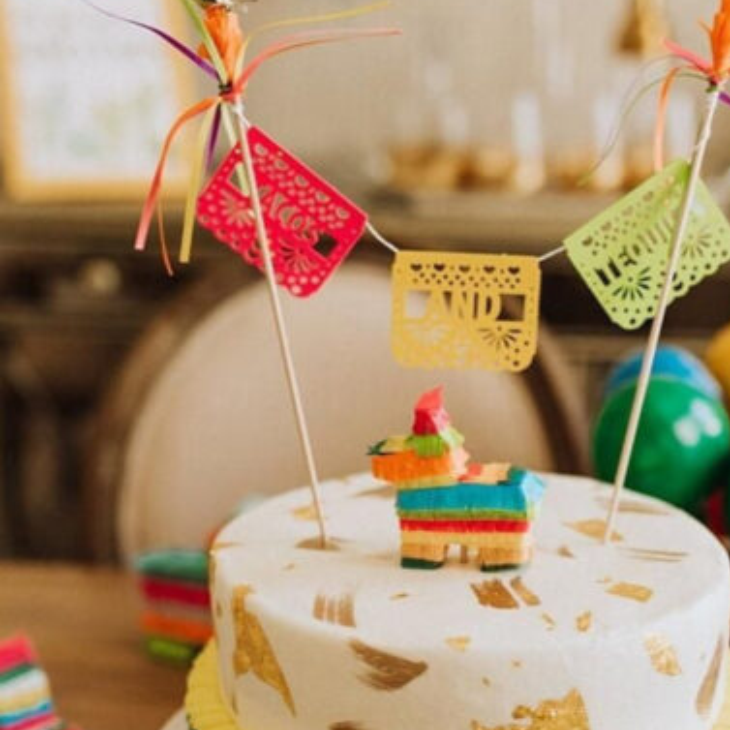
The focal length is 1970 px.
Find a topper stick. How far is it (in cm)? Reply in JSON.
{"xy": [661, 308], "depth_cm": 76.9}
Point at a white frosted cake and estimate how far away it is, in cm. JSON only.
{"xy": [471, 703], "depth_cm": 72.8}
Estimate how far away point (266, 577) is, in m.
0.779
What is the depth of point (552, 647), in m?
0.726
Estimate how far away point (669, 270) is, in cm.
76.4
